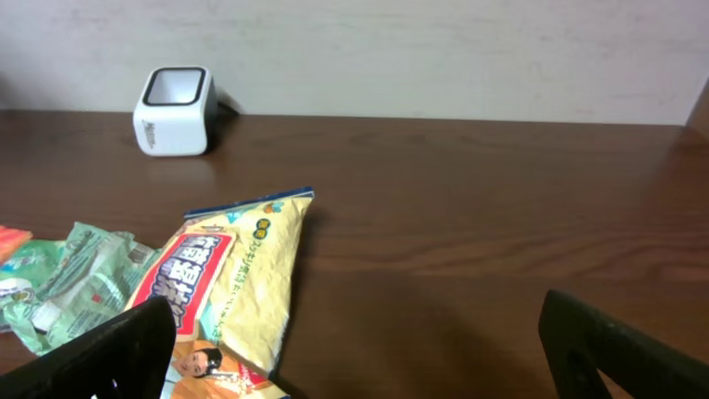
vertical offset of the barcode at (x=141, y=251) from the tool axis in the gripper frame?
down: 9.3 cm
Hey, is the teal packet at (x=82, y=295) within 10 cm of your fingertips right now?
no
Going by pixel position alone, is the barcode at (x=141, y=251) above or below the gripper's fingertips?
above
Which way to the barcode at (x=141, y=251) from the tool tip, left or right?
left
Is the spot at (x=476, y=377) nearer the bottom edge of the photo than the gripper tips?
yes
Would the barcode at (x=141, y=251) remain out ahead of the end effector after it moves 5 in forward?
yes
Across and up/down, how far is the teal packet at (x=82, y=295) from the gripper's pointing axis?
left: 18.1 cm / down: 8.7 cm
